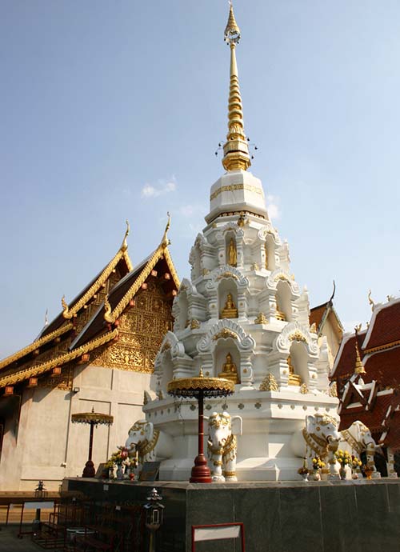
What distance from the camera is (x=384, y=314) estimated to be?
19.4 m

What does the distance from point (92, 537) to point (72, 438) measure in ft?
19.9

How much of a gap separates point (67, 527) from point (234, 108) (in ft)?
34.2

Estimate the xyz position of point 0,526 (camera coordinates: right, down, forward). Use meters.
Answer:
(-4.06, 5.09, 10.29)

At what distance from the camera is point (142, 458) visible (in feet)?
31.2

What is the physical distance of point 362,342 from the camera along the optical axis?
762 inches

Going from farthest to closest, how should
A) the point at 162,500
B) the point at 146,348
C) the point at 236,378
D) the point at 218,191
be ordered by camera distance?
the point at 146,348 > the point at 218,191 > the point at 236,378 > the point at 162,500

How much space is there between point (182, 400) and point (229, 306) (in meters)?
2.42

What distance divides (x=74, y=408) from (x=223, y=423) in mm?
7147

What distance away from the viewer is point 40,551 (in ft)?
25.1

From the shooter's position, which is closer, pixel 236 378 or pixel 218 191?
pixel 236 378

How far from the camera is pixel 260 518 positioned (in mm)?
6512

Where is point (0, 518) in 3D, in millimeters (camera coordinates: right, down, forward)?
(-4401, 5354, 11141)

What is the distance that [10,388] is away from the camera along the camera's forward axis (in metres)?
12.4

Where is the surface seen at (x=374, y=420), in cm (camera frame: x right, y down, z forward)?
(505, 418, 1461)

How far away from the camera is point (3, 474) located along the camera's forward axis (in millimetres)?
12625

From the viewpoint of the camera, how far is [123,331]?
51.8 feet

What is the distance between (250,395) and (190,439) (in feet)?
4.45

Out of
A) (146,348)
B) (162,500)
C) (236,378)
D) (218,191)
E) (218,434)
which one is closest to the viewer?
(162,500)

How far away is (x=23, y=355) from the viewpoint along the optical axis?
1388 centimetres

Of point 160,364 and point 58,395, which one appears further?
point 58,395

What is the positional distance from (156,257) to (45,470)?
278 inches

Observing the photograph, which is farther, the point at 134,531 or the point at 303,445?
the point at 303,445
